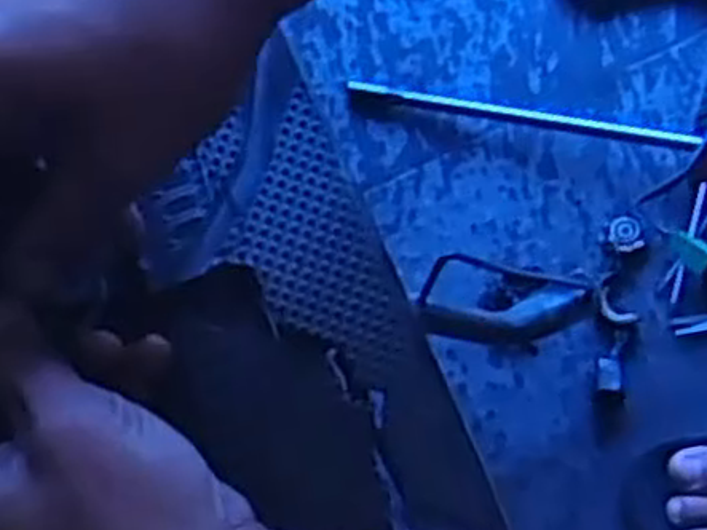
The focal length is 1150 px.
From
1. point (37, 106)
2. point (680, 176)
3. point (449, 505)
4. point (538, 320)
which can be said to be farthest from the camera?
point (680, 176)

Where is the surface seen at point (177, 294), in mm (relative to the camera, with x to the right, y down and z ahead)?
(-63, 11, 416)

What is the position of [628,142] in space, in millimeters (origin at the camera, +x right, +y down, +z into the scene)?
(182, -81, 762)

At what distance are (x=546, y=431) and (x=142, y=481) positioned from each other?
0.42m

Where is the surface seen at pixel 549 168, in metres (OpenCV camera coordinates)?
(0.131, -0.065, 0.770)

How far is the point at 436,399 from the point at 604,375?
0.995 ft

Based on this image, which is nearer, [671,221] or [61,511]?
[61,511]

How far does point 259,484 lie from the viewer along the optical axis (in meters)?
0.43

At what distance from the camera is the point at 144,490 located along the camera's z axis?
1.093 feet

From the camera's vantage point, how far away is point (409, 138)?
2.582ft

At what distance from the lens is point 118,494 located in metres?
0.33

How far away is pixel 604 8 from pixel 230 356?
0.49 metres

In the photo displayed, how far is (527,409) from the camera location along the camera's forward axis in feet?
2.36

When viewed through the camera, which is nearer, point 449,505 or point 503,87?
point 449,505

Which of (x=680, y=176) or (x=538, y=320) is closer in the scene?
(x=538, y=320)

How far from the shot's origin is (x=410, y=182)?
77.9cm

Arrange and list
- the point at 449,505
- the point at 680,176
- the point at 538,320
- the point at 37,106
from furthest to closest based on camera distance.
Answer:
1. the point at 680,176
2. the point at 538,320
3. the point at 449,505
4. the point at 37,106

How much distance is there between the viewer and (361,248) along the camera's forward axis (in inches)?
16.93

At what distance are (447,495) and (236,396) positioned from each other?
85 mm

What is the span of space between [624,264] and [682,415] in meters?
0.11

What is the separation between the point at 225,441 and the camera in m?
0.42

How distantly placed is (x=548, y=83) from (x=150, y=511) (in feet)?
1.77

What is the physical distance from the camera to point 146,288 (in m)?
0.41
